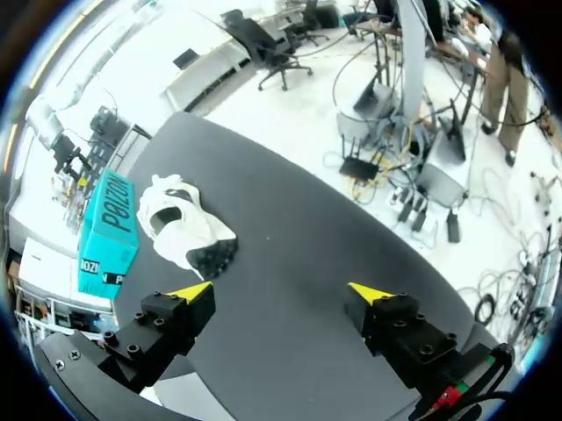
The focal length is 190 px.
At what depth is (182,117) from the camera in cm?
62.1

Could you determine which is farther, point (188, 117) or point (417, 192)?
point (417, 192)

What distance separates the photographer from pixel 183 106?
2428 mm

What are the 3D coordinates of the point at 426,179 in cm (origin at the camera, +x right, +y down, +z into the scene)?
(68.8, -17.2, 67.4)

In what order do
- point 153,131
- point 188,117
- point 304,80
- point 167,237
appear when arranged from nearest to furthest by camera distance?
point 167,237 < point 188,117 < point 304,80 < point 153,131

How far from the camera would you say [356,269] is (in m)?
0.20

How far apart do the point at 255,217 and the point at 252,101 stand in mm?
2043

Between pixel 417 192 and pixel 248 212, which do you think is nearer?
pixel 248 212

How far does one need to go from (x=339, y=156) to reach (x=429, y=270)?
0.97m

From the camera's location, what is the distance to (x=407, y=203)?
0.74m

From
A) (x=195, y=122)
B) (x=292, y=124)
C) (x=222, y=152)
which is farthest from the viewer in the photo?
(x=292, y=124)

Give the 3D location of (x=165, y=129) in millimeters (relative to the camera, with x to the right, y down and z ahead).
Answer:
(-529, -393, 658)

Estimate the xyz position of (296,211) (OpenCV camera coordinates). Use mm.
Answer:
(21, -5, 260)

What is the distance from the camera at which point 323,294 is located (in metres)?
0.20

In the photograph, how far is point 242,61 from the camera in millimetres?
2489

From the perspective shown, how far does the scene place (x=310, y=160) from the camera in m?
1.20

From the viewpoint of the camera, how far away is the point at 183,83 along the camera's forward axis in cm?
214.8

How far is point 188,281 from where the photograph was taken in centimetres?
28.9

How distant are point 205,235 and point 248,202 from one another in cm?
8.7

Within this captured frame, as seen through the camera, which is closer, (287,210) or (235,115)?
(287,210)

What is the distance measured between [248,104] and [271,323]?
2158mm

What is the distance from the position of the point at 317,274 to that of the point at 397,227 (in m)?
0.73

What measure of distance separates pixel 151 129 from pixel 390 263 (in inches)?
131.97
